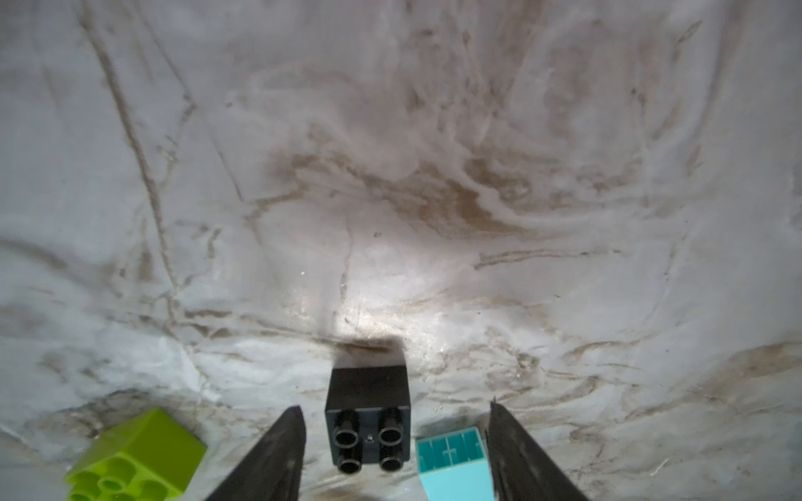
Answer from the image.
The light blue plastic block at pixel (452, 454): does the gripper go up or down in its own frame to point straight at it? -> down
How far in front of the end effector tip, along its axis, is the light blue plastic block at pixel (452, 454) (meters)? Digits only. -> 0.015
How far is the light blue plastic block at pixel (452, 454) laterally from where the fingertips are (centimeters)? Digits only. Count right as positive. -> +2.6
